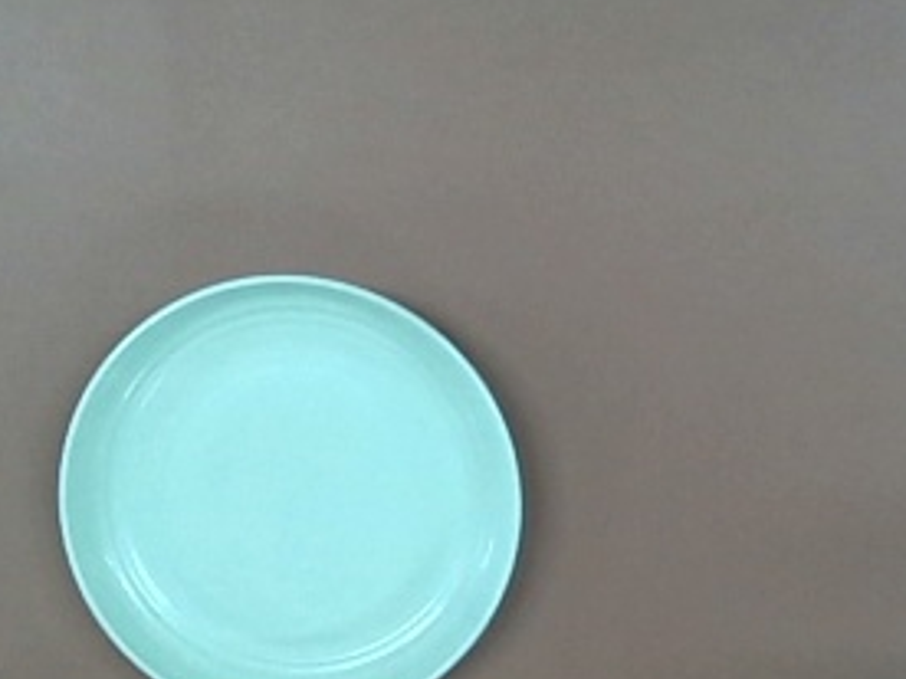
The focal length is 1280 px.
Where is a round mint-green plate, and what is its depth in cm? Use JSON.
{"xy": [293, 490], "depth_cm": 56.0}
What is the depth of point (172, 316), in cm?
53.4
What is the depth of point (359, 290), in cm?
52.7
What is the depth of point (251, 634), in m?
0.573
